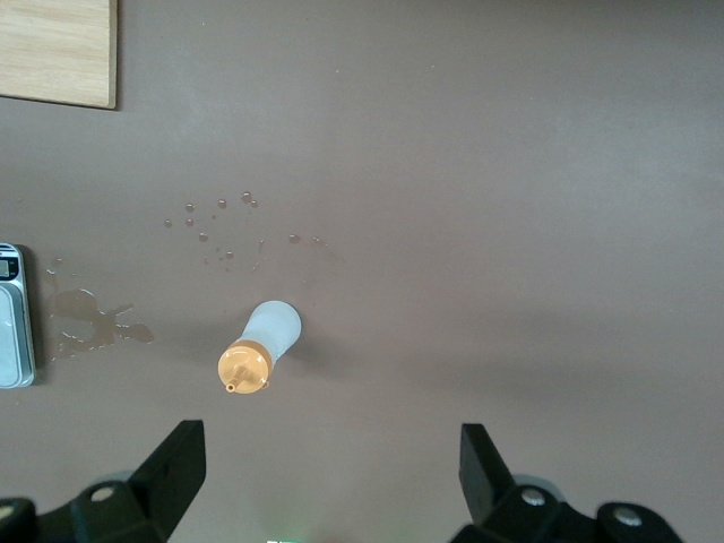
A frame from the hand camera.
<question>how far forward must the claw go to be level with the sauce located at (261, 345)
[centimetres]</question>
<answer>29.8 cm</answer>
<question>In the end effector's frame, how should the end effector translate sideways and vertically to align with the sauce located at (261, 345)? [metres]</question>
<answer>0.095 m to the left, 0.052 m down</answer>
